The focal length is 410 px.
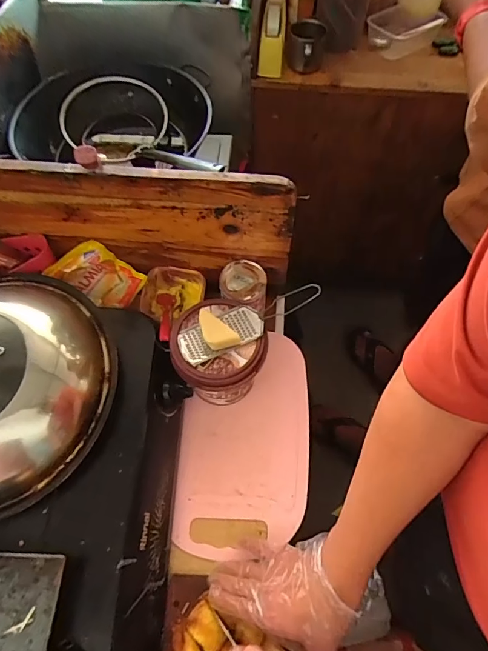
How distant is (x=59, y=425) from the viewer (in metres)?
0.544

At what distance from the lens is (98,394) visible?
51.9 centimetres

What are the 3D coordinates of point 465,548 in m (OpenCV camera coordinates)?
(0.188, 0.188, 0.346)

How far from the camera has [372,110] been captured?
39.10 inches

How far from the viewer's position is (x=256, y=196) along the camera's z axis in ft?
1.738

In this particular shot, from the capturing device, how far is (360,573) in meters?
0.404

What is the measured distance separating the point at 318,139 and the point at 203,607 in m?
1.070

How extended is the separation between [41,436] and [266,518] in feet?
1.051

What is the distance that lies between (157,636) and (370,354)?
115.8 centimetres

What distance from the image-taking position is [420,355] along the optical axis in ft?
1.086

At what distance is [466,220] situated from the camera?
0.752 metres

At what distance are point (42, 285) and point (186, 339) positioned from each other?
0.231 m

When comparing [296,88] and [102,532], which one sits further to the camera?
[296,88]

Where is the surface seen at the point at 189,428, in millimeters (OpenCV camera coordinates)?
(-83, 155, 618)

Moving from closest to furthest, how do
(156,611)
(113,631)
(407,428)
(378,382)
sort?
(407,428)
(113,631)
(156,611)
(378,382)

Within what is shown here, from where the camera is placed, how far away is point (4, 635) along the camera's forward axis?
378mm

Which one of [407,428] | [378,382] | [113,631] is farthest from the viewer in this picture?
[378,382]

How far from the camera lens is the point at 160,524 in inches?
20.39

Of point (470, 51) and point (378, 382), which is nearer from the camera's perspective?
point (470, 51)

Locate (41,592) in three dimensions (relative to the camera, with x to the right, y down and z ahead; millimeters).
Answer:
(-196, 258, 395)

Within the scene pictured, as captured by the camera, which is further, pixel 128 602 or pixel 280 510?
pixel 280 510

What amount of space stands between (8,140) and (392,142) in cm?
90.9

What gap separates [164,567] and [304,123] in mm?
1015
